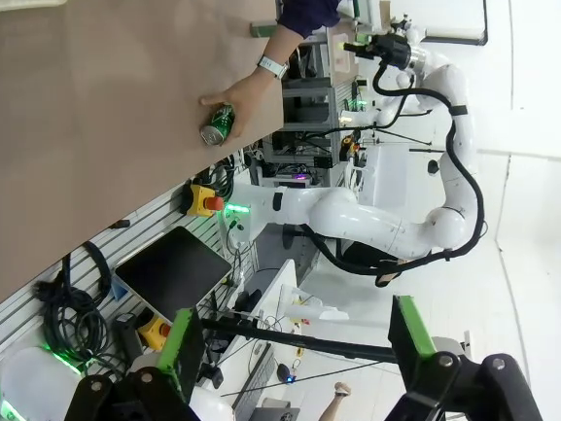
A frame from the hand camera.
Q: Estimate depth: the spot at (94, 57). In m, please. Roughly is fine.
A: 0.44
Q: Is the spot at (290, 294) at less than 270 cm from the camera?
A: yes
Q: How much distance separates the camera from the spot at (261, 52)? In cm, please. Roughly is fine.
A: 96
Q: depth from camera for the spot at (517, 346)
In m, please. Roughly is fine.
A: 2.64
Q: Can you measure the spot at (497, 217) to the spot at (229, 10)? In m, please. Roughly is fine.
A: 4.76
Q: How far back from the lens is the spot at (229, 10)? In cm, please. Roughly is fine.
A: 77
